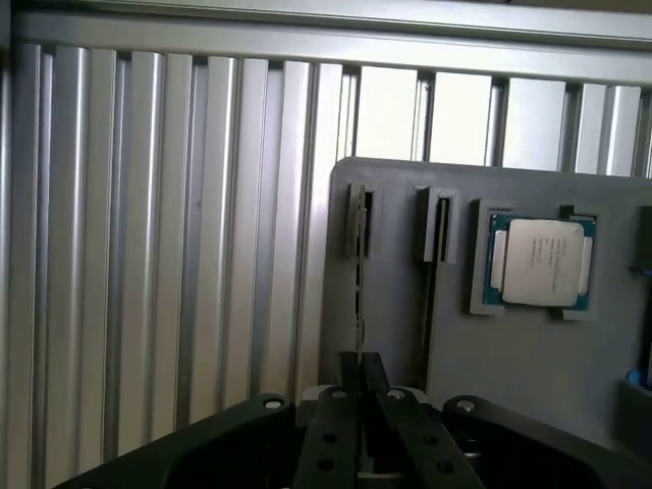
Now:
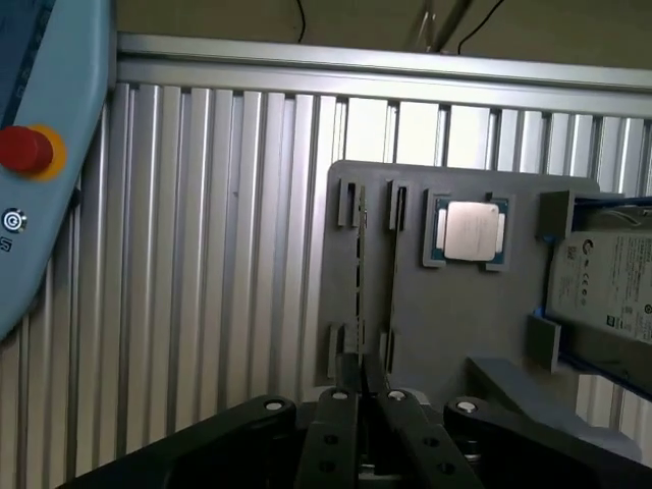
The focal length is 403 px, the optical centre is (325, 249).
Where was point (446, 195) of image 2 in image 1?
[506, 209]
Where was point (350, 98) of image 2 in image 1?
[364, 67]
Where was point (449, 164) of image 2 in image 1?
[506, 163]
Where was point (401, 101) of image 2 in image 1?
[438, 71]
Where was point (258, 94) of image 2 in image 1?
[229, 60]
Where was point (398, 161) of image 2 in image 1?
[433, 158]
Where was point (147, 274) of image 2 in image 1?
[69, 319]
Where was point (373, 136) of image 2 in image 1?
[395, 120]
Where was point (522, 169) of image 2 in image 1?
[610, 171]
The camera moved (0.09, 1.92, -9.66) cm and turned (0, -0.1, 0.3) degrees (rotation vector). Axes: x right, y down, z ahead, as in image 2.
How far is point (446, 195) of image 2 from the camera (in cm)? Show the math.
Same point in image 1: (506, 209)
Lens distortion: small
Corrected for the turn = (506, 209) rotated by (0, 0.1, -0.3) degrees = (507, 208)
Disparity in x = 507 − 446 = 61 px
Pixels from centre = 507 − 325 = 182 px
Depth = (focal length × move right − pixels from centre × move ahead) / disparity = (403 × 0.09 − 182 × (-9.66)) / 61 = (36.27 − (-1758.12)) / 61 = 1794.39 / 61 = 29.4 cm
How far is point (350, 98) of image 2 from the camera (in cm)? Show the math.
Same point in image 1: (364, 67)
Lens distortion: small
Corrected for the turn = (364, 67) rotated by (0, 0.1, -0.3) degrees = (364, 67)
Disparity in y = 67 − 98 = -31 px
Pixels from centre = 67 − 249 = -182 px
Depth = (focal length × move down − pixels from centre × move ahead) / disparity = (403 × 1.92 − (-182) × (-9.66)) / (-31) = (773.76 − 1758.12) / (-31) = -984.36 / (-31) = 31.8 cm
